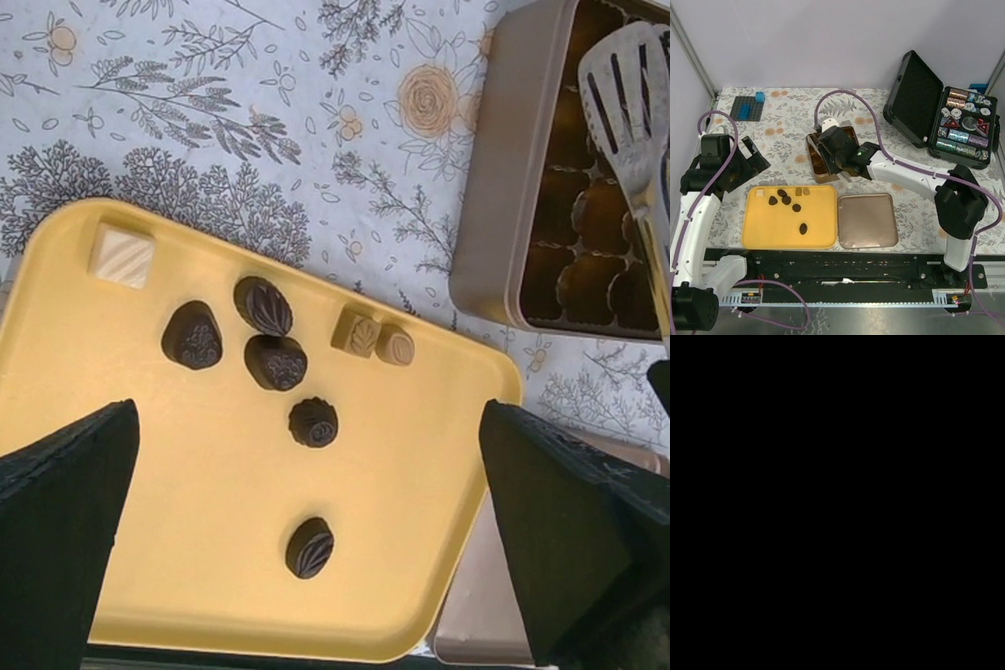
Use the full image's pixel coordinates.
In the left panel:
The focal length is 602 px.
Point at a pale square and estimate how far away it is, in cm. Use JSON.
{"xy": [120, 254], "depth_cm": 27.5}
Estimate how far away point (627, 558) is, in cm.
8.1
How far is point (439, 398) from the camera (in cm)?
38.3
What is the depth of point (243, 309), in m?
0.310
